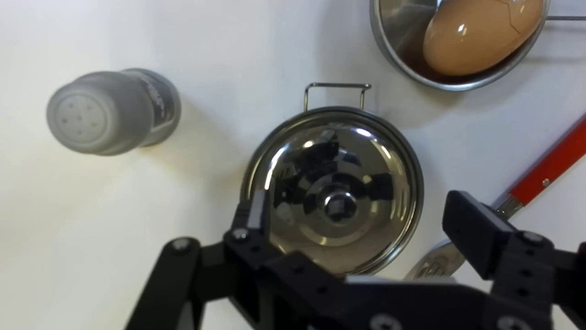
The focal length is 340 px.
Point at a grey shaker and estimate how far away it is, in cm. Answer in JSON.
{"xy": [114, 112], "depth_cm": 13.6}
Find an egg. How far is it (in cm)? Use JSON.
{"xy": [480, 36], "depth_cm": 16.5}
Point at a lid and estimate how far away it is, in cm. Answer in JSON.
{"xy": [336, 178], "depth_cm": 17.6}
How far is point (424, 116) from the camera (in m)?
0.213
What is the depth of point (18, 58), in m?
0.193
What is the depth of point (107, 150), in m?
0.145
